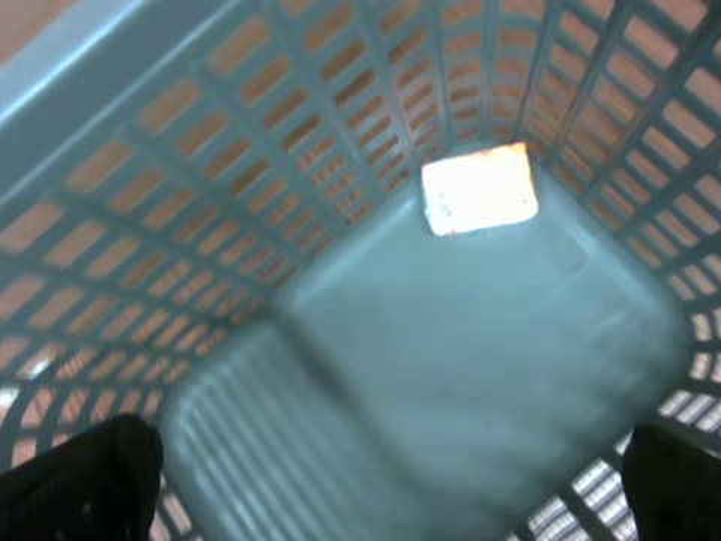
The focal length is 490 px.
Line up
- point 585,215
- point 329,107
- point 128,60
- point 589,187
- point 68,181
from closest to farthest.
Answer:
point 128,60
point 68,181
point 329,107
point 589,187
point 585,215

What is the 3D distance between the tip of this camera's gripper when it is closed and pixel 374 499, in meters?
0.279

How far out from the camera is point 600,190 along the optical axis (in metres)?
0.311

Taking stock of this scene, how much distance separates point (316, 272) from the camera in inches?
14.73

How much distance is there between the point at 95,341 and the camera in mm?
272

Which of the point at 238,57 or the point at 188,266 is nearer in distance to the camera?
the point at 238,57

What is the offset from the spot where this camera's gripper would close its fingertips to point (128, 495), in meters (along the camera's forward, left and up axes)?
(-0.004, 0.047, -0.007)

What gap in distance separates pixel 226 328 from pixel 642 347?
29.1 centimetres

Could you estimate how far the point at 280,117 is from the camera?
231 millimetres

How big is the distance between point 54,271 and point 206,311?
114 millimetres

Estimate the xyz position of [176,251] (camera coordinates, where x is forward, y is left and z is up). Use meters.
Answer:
(0.256, 0.094, 0.010)

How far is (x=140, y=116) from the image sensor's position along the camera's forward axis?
0.183 m

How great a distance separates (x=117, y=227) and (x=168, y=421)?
0.708 ft

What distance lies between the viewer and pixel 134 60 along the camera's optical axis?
165 millimetres

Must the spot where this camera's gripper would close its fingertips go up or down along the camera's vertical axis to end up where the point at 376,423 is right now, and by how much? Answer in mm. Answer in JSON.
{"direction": "down", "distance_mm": 77}

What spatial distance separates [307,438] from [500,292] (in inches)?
7.00

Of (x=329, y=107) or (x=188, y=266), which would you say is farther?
(x=188, y=266)

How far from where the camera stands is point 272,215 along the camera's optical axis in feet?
0.951

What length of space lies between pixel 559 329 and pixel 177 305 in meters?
0.255

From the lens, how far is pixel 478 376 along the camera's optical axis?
1.135ft

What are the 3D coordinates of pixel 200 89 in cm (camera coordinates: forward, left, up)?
(19.1, 6.1, 7.0)

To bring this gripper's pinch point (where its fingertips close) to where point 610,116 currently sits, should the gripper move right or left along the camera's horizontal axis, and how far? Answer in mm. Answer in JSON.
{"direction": "right", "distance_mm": 131}

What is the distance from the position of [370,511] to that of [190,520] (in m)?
0.135

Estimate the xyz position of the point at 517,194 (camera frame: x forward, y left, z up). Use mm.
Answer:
(336, -110, 53)

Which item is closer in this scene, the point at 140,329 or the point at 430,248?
the point at 140,329

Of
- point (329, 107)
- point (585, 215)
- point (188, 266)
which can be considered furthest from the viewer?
point (585, 215)

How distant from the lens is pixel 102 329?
268 mm
